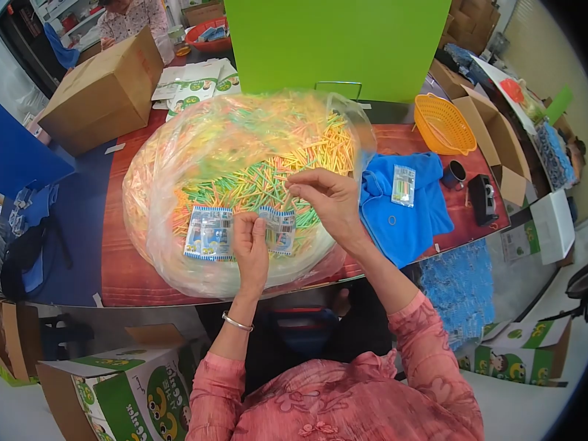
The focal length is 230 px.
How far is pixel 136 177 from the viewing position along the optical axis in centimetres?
44.4

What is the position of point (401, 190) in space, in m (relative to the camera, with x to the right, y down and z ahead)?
(0.280, -0.078, 0.540)

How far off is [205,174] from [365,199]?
373 mm

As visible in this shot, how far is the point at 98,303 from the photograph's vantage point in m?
0.41

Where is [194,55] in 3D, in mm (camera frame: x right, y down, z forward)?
(-396, -700, 703)

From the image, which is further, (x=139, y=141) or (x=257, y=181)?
(x=139, y=141)

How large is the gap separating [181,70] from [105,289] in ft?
2.47

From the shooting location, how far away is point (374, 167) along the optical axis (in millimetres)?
544

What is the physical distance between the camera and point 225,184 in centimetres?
50.1

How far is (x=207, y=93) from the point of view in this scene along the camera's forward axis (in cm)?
60.2

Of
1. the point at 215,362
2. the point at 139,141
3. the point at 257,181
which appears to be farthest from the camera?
the point at 139,141

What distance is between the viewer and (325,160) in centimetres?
53.4

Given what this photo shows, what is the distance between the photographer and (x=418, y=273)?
59.9cm

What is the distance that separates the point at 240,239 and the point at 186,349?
49.7 centimetres

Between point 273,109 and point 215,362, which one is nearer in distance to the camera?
point 215,362

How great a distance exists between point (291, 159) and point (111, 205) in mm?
534

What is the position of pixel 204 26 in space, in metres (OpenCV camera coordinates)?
(-0.362, -0.863, 0.669)

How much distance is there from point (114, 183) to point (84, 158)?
24.3cm

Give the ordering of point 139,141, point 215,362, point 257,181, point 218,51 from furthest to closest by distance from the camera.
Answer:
point 218,51 → point 139,141 → point 257,181 → point 215,362

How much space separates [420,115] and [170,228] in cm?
73.8

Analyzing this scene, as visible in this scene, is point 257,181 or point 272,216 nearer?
point 272,216

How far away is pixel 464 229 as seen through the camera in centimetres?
53.1

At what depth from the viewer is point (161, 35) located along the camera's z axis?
56.5 cm
